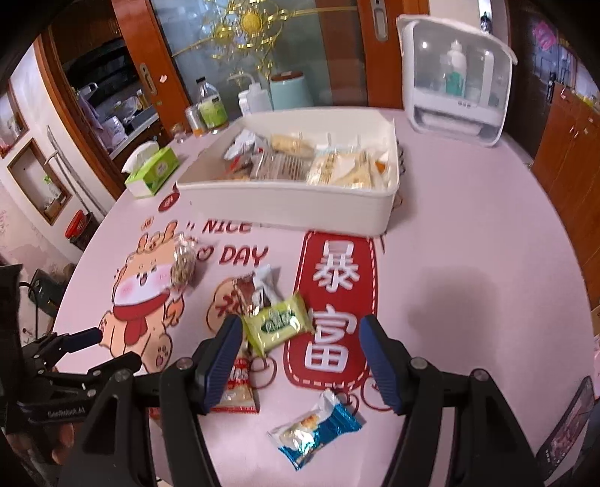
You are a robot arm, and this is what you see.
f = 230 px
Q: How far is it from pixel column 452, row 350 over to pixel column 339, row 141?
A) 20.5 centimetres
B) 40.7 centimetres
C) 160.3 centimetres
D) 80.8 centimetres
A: B
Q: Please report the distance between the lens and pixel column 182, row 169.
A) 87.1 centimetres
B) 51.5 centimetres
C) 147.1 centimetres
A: B
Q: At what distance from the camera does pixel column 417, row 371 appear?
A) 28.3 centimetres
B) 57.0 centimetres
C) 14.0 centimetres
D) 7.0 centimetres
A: D
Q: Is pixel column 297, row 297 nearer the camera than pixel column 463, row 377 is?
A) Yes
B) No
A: B
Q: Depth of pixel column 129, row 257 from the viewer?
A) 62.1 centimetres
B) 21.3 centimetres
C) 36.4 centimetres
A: C
